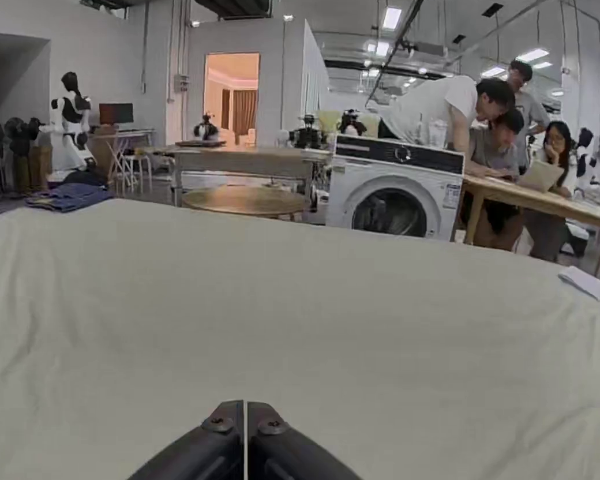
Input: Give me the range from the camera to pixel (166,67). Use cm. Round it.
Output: 520
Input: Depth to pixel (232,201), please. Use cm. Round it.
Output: 183
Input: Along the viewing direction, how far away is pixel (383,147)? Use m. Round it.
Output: 1.35
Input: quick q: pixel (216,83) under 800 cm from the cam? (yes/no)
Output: Yes.
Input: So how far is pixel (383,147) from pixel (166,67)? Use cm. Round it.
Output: 550
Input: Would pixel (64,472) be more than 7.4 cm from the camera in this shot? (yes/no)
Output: Yes.
